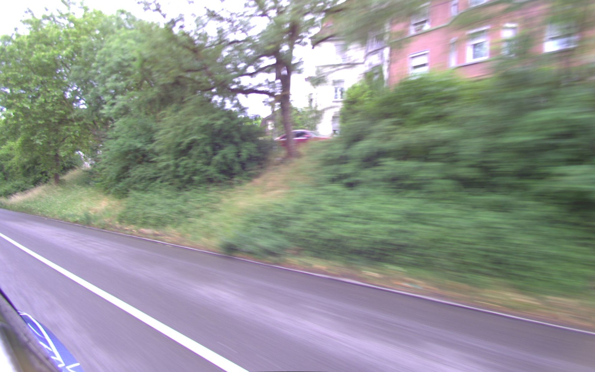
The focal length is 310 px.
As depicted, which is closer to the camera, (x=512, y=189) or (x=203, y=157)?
(x=512, y=189)

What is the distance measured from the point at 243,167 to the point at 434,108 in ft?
27.5

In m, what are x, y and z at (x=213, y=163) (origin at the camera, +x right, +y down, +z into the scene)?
(-3.10, -0.81, 11.99)

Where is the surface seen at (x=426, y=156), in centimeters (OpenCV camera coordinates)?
(315, -66, 728)

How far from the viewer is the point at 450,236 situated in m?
5.07

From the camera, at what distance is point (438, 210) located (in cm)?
585

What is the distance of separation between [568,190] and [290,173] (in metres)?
8.18

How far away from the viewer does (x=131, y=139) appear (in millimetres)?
15335

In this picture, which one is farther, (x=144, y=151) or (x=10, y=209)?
(x=10, y=209)

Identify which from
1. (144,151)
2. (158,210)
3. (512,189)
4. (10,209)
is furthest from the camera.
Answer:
(10,209)

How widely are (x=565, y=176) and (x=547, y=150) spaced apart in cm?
61

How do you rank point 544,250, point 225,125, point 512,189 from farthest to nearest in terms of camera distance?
point 225,125, point 512,189, point 544,250

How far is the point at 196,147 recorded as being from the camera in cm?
1206

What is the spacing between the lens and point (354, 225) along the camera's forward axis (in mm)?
6063

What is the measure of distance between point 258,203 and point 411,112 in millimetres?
5205

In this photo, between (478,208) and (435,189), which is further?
(435,189)

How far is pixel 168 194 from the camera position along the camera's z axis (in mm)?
12719

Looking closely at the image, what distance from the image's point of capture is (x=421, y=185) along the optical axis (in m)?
6.48

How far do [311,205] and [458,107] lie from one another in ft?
13.6

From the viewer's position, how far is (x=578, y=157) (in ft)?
16.2

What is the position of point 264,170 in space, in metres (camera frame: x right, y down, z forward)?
(-1.22, -0.61, 13.29)

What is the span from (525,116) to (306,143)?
33.4 feet

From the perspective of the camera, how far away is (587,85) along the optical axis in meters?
5.09
